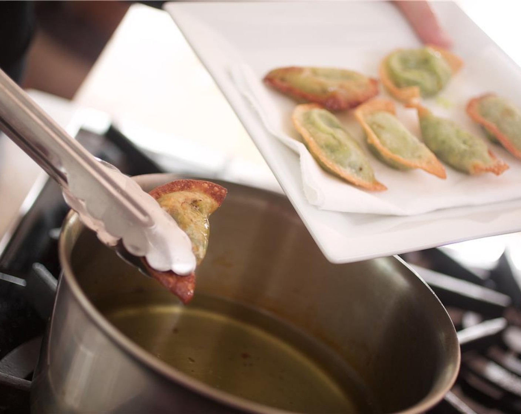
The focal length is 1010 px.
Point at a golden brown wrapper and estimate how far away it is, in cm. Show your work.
Position in the image: (191, 227)
Opposite edges: (174, 294), (197, 179)
Size in the image = sqrt((197 - 174)**2 + (294 - 179)**2) = 117 px
Physical size ~ 8.0 cm
Distance = focal length * physical size / size in the image = 1010 * 8.0 / 117 = 69.1 cm
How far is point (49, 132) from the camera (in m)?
0.603
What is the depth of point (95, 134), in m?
0.966
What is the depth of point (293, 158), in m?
0.837
